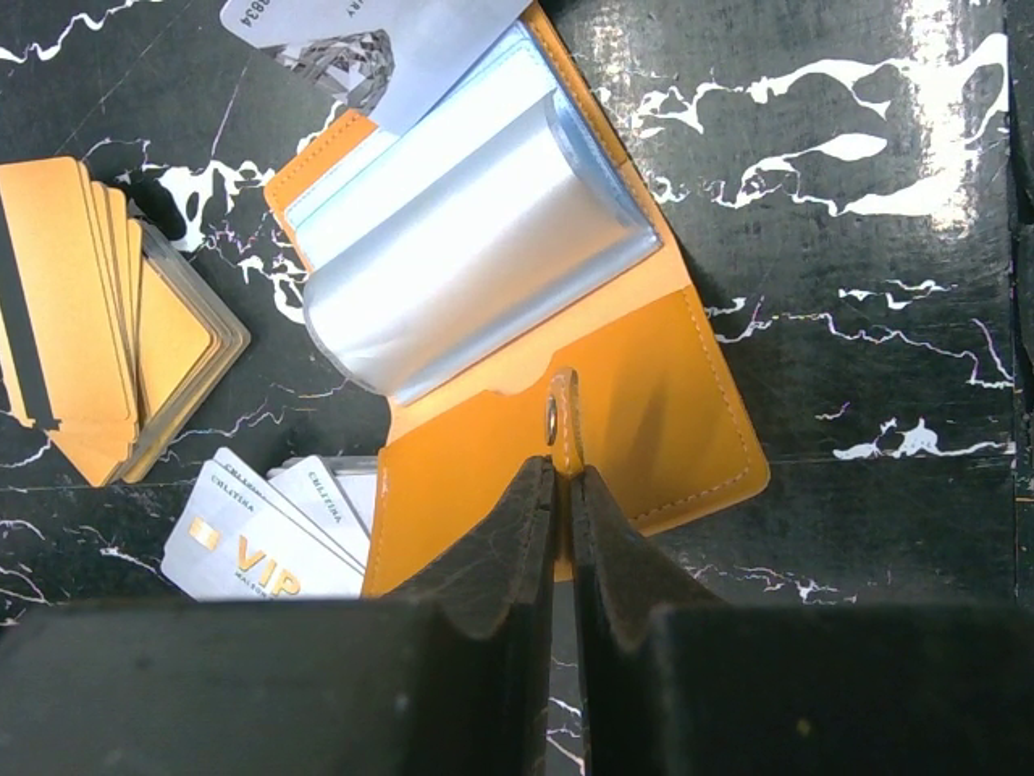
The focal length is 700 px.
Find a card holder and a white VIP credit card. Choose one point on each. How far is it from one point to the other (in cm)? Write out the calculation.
Card holder: pixel (563, 291), depth ~ 18.7 cm
White VIP credit card: pixel (382, 52), depth ~ 17.3 cm
Gap across the image ~ 7.3 cm
Depth gap = 18.7 - 17.3 = 1.4 cm
Straight-line distance = sqrt(gap across the image**2 + depth gap**2) = sqrt(7.3**2 + 1.4**2) = 7.4 cm
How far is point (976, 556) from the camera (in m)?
0.190
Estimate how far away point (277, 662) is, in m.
0.031
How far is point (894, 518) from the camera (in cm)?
19.4
